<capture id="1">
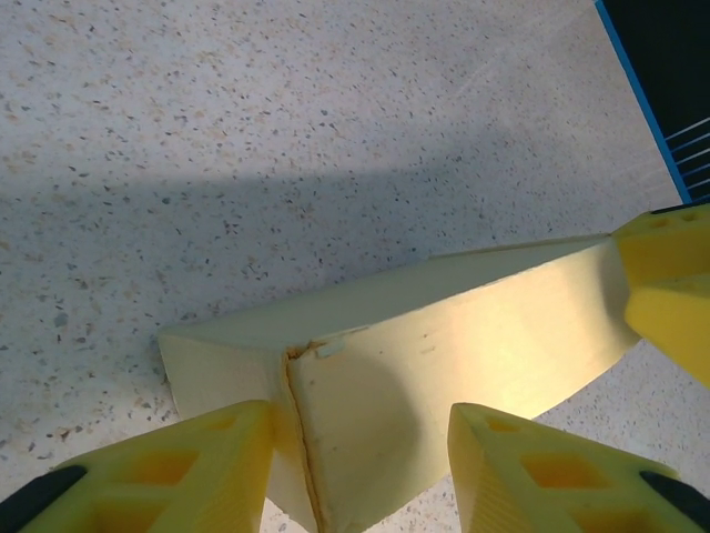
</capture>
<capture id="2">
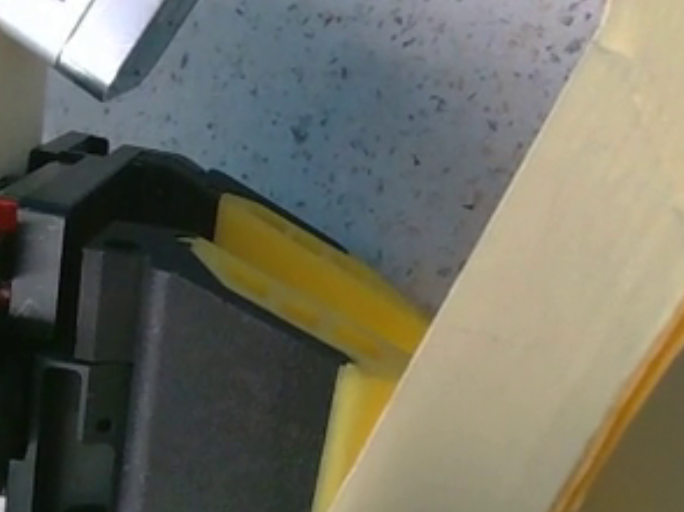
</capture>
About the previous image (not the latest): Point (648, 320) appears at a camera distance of 14.0 cm.
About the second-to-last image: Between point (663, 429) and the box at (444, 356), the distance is 35.2 cm.
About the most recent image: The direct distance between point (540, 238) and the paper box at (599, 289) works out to 1.1 cm.
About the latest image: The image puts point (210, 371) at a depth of 14.9 cm.
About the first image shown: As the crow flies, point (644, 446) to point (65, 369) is 38.4 cm.
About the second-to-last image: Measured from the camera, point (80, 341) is 15.5 cm away.
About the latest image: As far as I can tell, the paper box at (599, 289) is 6.7 cm from the camera.
